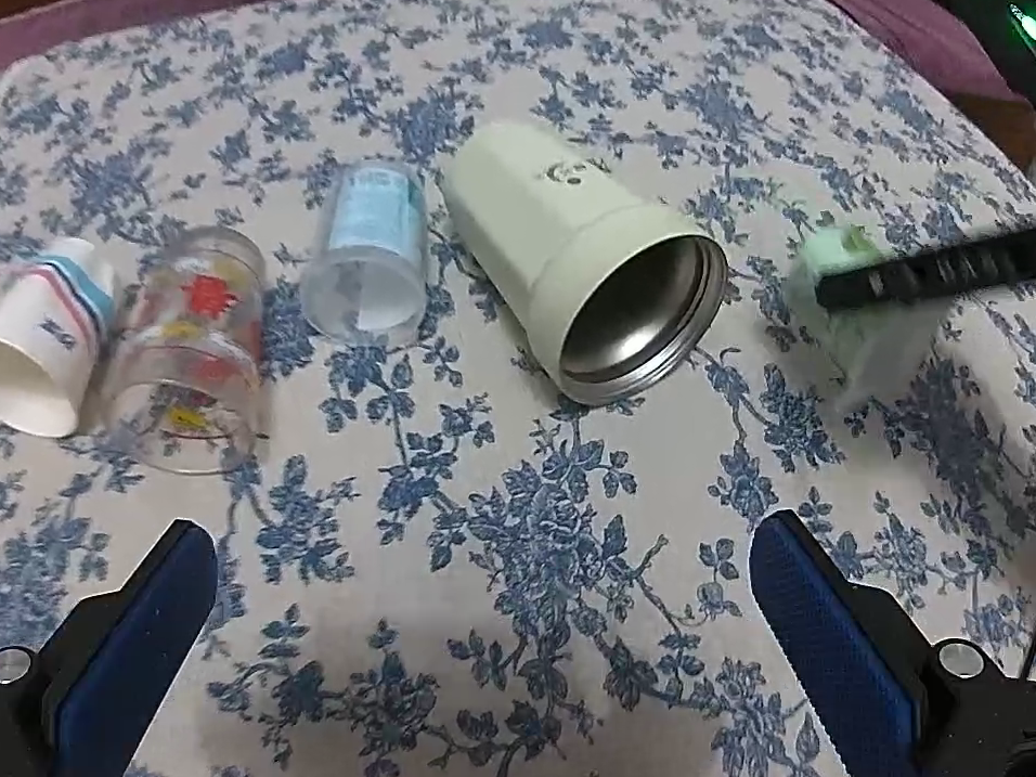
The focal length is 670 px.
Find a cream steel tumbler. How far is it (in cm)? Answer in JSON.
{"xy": [580, 260], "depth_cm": 25.4}
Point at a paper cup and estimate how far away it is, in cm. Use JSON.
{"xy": [38, 336], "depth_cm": 25.1}
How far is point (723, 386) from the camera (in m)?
0.31
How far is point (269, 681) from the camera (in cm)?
21.6
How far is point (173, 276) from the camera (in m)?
0.28
